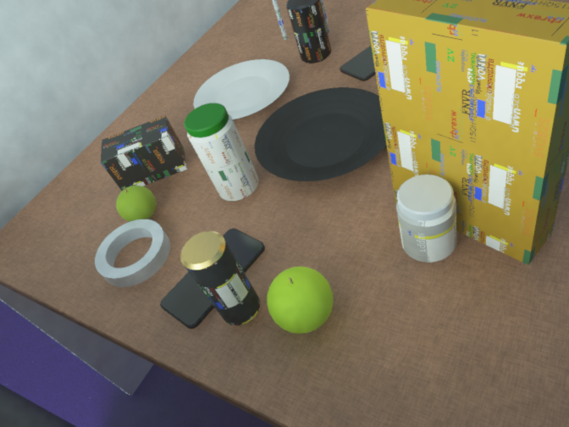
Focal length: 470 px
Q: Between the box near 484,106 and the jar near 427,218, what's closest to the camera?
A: box
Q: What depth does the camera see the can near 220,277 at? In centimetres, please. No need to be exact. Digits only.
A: 53
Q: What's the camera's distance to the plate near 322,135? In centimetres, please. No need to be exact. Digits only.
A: 80
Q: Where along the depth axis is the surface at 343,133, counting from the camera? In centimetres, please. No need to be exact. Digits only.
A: 79
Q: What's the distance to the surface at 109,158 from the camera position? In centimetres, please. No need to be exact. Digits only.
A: 80
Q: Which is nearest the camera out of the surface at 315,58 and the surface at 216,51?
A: surface at 315,58
